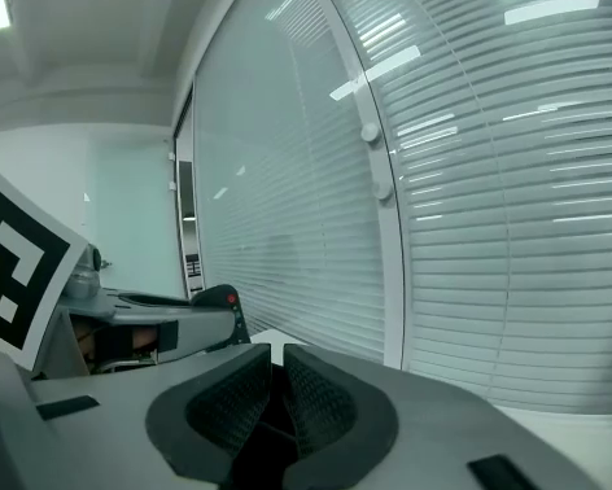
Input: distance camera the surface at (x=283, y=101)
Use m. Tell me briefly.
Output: The depth is 0.468 m.
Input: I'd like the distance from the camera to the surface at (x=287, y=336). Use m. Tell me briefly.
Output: It's roughly 0.516 m from the lens.
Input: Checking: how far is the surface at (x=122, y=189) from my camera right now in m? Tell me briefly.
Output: It's 1.361 m away.
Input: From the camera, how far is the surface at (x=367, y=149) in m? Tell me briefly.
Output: It's about 0.319 m away.
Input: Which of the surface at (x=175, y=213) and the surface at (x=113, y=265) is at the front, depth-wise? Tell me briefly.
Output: The surface at (x=113, y=265) is closer.
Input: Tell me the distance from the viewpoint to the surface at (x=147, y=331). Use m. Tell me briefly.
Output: 0.088 m from the camera.
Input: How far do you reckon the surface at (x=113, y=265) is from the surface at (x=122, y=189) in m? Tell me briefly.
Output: About 0.733 m apart.
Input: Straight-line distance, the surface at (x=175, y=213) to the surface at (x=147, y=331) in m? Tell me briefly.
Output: Looks like 2.081 m.
